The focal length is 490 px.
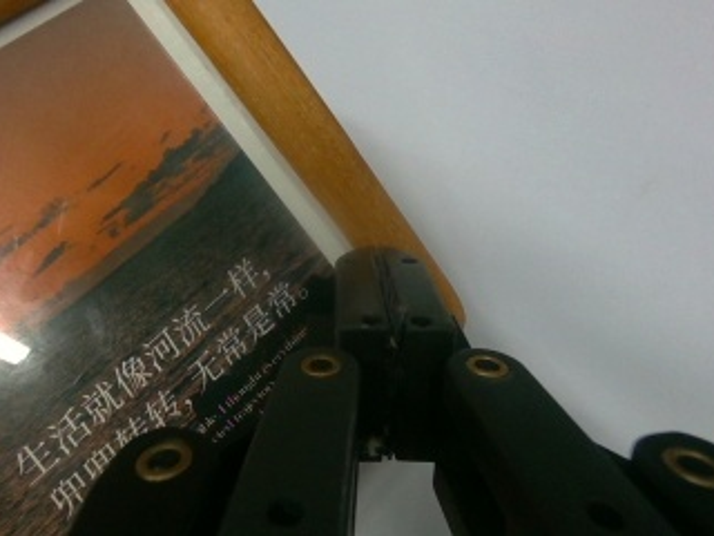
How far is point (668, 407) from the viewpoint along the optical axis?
5.14 inches

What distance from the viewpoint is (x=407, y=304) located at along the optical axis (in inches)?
3.31

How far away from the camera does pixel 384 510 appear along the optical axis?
11.0cm

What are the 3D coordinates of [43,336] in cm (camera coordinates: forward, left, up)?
(8.7, 5.9, -1.3)

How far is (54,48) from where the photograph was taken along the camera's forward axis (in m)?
0.093

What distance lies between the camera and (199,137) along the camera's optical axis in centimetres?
9.8

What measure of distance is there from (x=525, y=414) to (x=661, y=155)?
0.143 meters

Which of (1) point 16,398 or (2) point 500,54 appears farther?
(2) point 500,54

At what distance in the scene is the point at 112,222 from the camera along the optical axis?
9.3cm

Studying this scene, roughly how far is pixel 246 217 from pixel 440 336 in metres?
0.047

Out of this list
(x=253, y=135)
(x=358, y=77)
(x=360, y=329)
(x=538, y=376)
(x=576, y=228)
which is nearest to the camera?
(x=360, y=329)

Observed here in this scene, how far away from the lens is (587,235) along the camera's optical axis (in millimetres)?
153

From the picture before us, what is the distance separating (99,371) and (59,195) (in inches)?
1.39

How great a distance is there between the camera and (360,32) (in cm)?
19.0

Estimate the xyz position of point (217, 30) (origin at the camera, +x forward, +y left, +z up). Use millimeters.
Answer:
(98, 29, 49)

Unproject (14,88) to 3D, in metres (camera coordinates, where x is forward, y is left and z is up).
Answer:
(0.090, 0.067, 0.035)

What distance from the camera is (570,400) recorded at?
0.130m

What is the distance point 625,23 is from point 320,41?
0.121m

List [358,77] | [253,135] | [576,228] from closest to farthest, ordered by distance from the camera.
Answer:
[253,135]
[576,228]
[358,77]

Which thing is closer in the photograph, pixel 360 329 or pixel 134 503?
pixel 134 503

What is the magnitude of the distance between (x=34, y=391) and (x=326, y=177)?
0.071 m

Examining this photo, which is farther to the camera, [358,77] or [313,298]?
[358,77]
